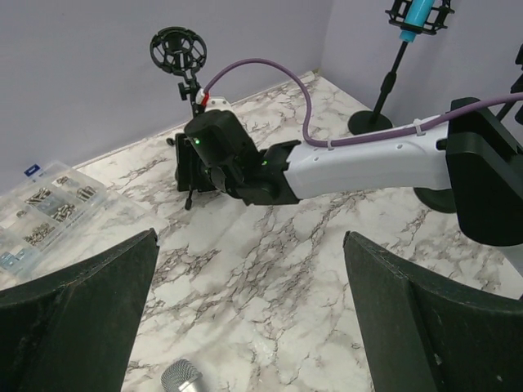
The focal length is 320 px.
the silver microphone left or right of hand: Left
